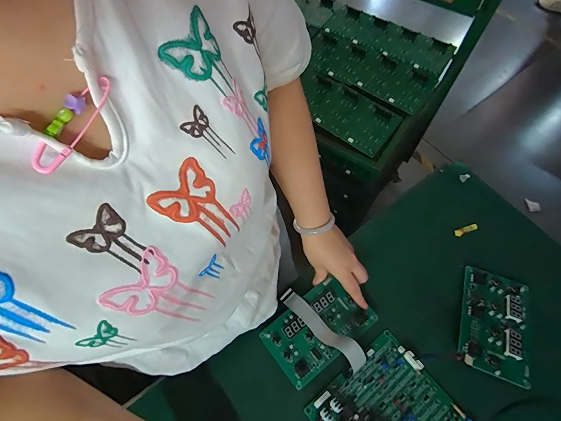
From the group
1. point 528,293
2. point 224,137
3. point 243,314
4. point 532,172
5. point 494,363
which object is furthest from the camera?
point 532,172

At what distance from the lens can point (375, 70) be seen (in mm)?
944

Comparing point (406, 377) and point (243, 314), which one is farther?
point (406, 377)

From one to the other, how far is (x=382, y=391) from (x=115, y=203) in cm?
46.8

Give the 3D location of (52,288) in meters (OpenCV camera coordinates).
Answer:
(-0.123, 0.042, 0.172)

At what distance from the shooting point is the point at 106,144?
0.18m

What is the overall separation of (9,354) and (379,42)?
112.6 cm

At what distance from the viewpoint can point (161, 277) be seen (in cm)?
20.9

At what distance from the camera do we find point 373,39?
3.338 feet

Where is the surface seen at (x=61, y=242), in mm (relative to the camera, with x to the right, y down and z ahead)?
(-119, 17, 173)

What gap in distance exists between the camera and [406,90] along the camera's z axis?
91.1cm

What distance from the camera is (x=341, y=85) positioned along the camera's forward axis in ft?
2.96

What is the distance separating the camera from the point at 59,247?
0.568ft

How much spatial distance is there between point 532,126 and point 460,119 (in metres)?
0.36

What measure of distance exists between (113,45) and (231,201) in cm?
11.3

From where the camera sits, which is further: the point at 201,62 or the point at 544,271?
the point at 544,271

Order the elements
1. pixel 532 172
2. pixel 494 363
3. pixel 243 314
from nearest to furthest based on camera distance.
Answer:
pixel 243 314 → pixel 494 363 → pixel 532 172

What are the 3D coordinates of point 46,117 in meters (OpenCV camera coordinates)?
(-0.117, -0.046, 0.158)

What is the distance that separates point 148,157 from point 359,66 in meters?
0.92

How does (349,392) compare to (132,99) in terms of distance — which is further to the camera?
(349,392)

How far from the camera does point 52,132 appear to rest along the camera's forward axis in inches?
6.17

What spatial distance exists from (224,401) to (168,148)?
43.4 centimetres

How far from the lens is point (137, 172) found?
19.3cm
